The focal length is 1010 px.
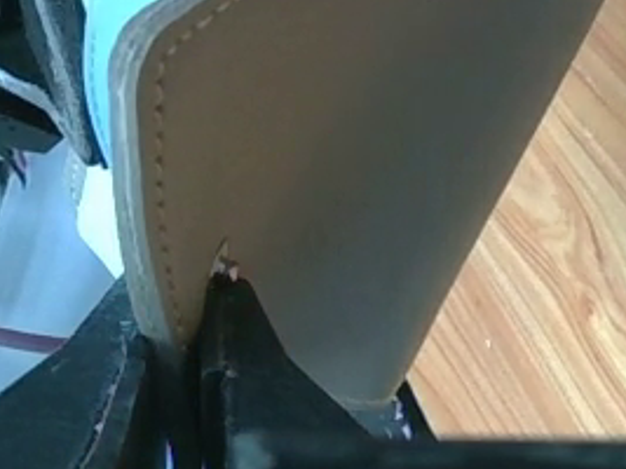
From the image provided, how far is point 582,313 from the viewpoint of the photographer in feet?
0.92

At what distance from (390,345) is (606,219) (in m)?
0.13

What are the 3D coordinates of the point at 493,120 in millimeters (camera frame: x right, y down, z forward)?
(23, -15, 134)

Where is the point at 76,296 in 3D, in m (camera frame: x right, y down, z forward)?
(-0.164, 0.042, 0.688)

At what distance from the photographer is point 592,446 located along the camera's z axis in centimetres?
3.6

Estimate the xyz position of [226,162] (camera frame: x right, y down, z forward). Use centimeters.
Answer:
(-1.0, -0.9, 11.8)

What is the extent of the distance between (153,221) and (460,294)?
0.22 meters

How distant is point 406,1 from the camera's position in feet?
0.38

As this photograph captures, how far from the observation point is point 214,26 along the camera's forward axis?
10.5 centimetres

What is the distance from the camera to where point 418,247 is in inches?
5.82

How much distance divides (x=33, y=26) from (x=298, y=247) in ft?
0.28

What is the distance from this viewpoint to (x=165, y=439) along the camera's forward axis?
0.10 meters

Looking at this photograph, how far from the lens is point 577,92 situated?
11.47 inches

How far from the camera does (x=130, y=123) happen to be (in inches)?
4.11

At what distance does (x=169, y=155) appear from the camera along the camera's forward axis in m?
0.11

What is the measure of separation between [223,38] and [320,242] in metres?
0.04

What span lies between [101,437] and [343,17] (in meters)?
0.05
